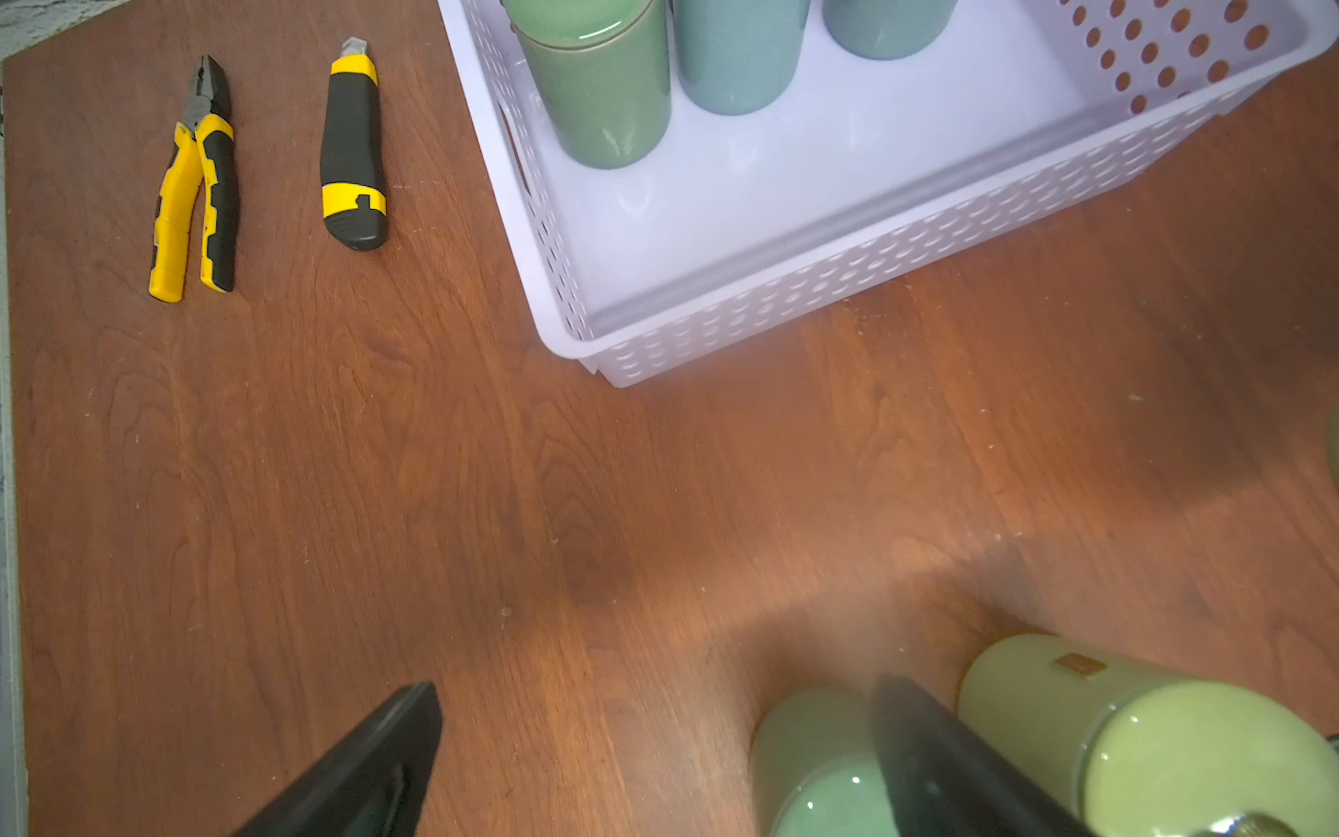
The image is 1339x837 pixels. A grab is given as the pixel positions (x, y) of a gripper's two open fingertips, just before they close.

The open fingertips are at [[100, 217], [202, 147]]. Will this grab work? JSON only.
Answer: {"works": false, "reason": "finger_hits_object"}

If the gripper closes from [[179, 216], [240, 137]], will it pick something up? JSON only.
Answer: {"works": false, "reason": "finger_hits_object"}

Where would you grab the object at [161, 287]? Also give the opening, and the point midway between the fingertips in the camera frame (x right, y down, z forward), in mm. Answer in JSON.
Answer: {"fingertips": [[151, 229], [256, 158]], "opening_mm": 88, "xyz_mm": [-325, -156, 333]}

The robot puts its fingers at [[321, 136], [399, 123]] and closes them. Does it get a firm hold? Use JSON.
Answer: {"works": true}

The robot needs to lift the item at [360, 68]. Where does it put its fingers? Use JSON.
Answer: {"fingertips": [[311, 202], [408, 158]]}

